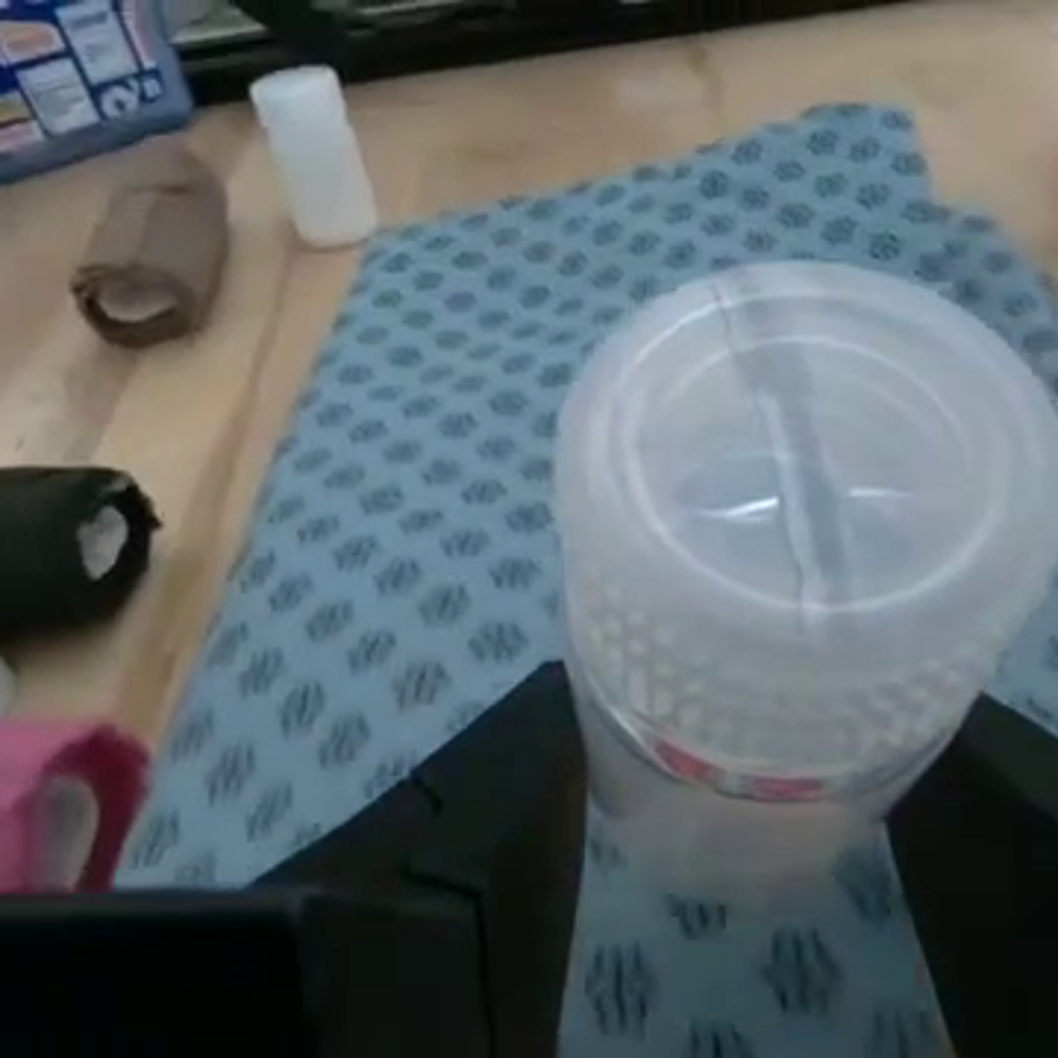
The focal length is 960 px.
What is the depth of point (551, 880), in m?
0.08
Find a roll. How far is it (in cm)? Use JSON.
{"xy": [145, 283], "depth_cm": 30.9}
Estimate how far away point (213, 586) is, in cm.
23.0
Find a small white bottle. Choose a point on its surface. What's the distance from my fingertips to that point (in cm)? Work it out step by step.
Where the fingertips would meet: at (732, 700), depth ≈ 10.9 cm
Small white bottle: at (295, 92), depth ≈ 33.0 cm
Forward = object depth - fingertip depth = 33.0 - 10.9 = 22.1 cm
Right of the fingertips ≈ -13.0 cm
Down from the fingertips ≈ -17.4 cm
Total distance = sqrt(forward^2 + right^2 + down^2) = sqrt(22.1^2 + (-13.0)^2 + (-17.4)^2) = 31.0 cm
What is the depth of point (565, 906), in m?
0.09
